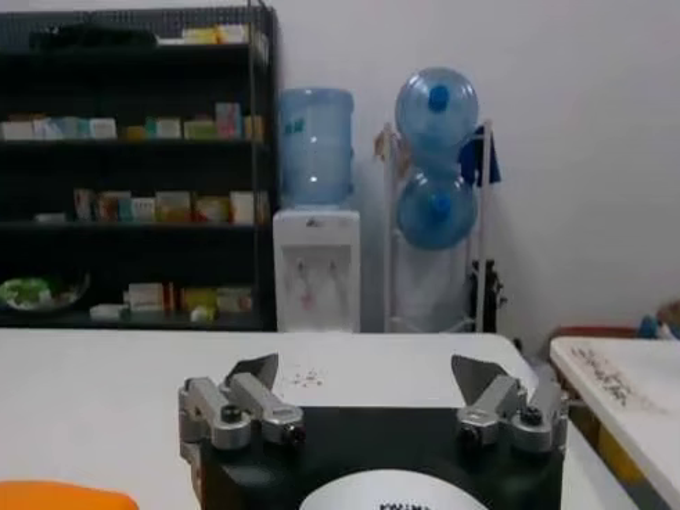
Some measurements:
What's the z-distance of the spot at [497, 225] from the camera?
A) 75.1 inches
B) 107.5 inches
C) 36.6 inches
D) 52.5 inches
A
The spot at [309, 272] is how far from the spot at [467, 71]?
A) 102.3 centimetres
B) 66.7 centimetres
A
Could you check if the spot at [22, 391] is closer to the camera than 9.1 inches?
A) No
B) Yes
A
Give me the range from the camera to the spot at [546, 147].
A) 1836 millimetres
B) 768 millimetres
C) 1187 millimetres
A
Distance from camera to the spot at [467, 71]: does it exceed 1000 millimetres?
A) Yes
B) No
A
